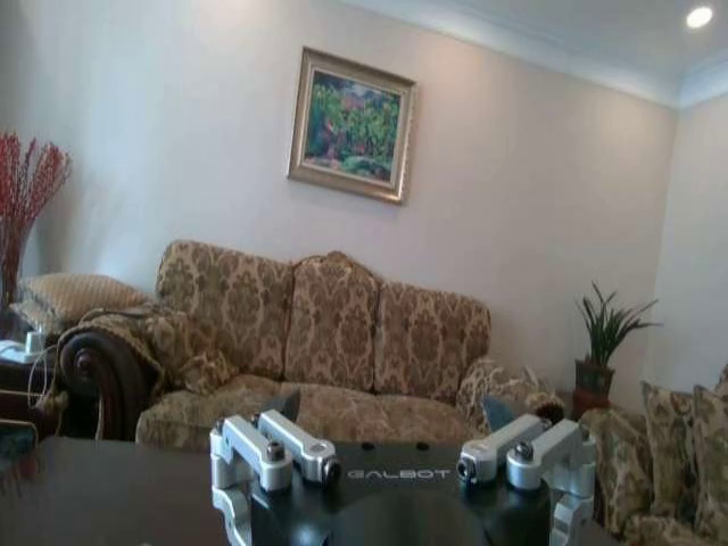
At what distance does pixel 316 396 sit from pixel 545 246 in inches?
80.45

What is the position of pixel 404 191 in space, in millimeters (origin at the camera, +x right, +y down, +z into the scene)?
(263, -479, 2717)

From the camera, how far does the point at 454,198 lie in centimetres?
278.8

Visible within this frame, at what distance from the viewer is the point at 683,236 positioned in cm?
297.2

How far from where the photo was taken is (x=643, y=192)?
308.9 centimetres

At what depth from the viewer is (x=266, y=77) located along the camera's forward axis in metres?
2.512

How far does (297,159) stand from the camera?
8.428 ft

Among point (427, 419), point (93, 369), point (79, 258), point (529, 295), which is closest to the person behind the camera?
point (93, 369)

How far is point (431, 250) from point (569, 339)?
129.2cm

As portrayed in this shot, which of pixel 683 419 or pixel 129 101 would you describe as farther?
pixel 129 101

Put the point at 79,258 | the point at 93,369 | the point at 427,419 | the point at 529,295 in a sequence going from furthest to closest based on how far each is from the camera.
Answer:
the point at 529,295, the point at 79,258, the point at 427,419, the point at 93,369

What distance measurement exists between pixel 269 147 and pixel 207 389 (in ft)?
4.383

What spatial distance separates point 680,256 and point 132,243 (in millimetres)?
4110

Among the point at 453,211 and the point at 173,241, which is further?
the point at 453,211

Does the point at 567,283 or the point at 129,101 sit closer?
the point at 129,101

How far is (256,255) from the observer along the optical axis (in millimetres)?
2546

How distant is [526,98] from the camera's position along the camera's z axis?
2862 millimetres

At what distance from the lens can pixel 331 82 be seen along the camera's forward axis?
2560 millimetres

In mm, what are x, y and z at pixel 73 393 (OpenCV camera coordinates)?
(-1245, 362, 1544)

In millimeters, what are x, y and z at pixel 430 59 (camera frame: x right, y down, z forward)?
(455, -1206, 2713)

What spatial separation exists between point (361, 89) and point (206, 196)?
119.6cm

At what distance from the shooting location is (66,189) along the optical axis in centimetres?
232.5

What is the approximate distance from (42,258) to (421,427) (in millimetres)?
2458
